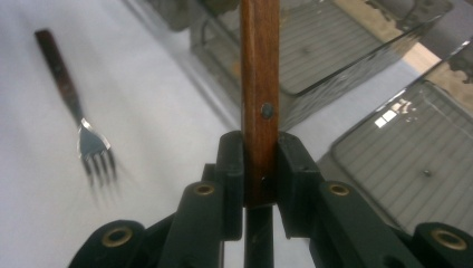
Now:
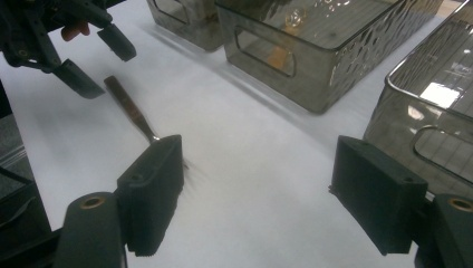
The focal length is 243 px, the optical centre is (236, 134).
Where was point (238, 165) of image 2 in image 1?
[171, 181]
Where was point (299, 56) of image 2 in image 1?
hidden
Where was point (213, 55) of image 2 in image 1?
[177, 36]
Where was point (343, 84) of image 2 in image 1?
[298, 117]
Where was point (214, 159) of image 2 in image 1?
[148, 167]
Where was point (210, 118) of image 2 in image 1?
[154, 117]
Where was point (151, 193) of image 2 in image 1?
on the gripper
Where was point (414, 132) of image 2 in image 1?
hidden
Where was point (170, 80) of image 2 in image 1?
[119, 55]
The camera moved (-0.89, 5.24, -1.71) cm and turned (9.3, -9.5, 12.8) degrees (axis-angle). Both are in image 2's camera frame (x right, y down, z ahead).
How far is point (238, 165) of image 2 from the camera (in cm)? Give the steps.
In image 1: (171, 181)
Lens distortion: small
Corrected for the turn = (171, 181) rotated by (-9.3, 9.5, -12.8) degrees = (227, 231)
Disparity in y = 231 − 165 = 66 px
Pixels from centre = 231 − 134 = 97 px
Depth = (focal length × move down − pixels from centre × move ahead) / disparity = (243 × 5.24 − 97 × (-1.71)) / 66 = (1273.32 − (-165.87)) / 66 = 1439.19 / 66 = 21.8 cm
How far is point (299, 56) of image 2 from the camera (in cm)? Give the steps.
In image 1: hidden, so can't triangulate
Depth by eye ≈ 21.0 cm
